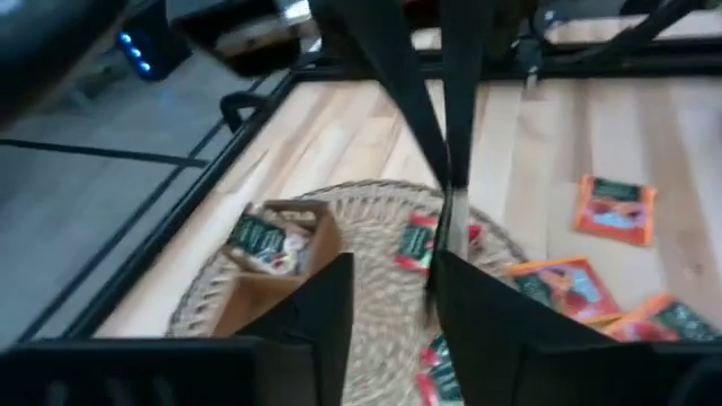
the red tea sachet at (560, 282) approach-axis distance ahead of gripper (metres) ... 0.183
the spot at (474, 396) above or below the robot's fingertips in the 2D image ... below
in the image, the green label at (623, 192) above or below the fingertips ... above
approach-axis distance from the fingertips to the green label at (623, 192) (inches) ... 10.3
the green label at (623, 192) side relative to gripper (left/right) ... right
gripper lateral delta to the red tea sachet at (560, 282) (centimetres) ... 16.3 to the right
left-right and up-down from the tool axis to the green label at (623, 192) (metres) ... 0.258 to the right; 0.059 down
